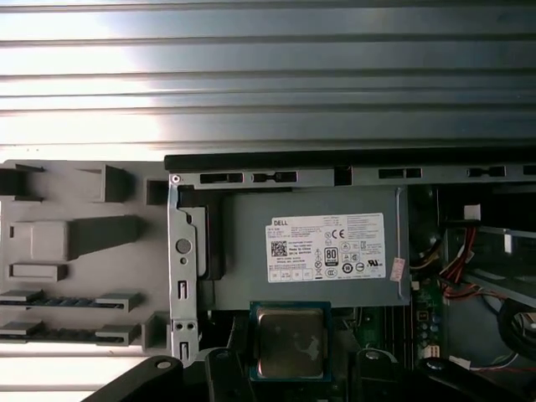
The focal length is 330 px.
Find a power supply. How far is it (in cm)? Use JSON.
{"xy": [313, 244], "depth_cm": 21.8}
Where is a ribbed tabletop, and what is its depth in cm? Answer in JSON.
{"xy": [268, 74], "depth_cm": 37.5}
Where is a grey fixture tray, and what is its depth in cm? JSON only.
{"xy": [84, 244], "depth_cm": 25.7}
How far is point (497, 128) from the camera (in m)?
0.371
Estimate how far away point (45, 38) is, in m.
0.378
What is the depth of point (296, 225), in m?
0.218
